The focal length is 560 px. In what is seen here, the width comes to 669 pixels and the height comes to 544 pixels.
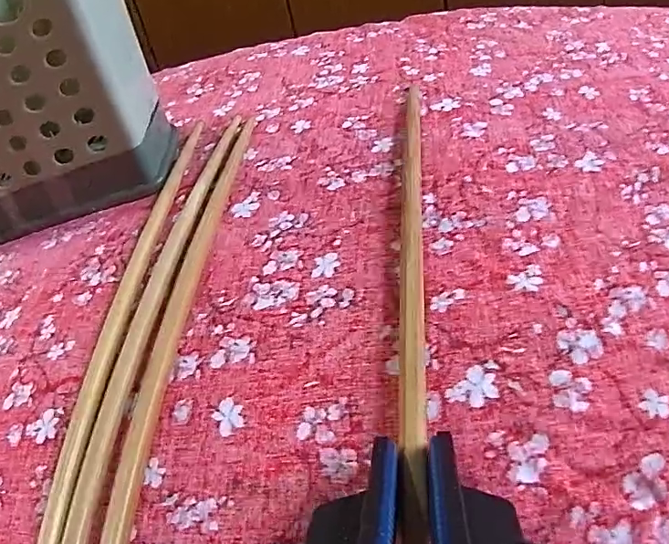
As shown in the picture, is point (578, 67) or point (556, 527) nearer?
point (556, 527)

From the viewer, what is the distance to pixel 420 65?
0.903 feet

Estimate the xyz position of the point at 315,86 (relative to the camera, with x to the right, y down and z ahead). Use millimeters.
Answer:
(-11, -94, 277)

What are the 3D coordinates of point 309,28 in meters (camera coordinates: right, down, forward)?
(-0.076, -0.612, 1.332)

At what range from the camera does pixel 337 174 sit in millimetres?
217

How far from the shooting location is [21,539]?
133mm

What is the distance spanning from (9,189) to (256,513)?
0.195 m

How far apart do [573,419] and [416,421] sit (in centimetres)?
3.8

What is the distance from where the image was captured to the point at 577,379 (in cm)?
13.2

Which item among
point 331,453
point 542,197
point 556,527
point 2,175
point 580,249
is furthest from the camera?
point 2,175

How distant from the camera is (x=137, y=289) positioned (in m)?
0.193

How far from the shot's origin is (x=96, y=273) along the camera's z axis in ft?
0.680

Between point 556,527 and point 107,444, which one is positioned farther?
point 107,444

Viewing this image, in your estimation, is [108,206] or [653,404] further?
[108,206]

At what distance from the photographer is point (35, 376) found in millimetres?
175

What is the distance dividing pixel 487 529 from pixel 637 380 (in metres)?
0.071

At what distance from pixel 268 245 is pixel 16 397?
0.105 metres

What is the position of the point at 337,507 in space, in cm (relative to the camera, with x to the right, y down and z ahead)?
(0.0, 4.1, 9.4)

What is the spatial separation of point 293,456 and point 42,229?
18.2cm

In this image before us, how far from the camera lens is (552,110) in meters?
0.224

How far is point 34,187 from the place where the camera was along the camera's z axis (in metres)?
0.233

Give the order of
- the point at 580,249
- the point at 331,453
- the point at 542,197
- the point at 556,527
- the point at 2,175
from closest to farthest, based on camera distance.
the point at 556,527, the point at 331,453, the point at 580,249, the point at 542,197, the point at 2,175

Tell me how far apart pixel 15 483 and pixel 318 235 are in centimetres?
13.0
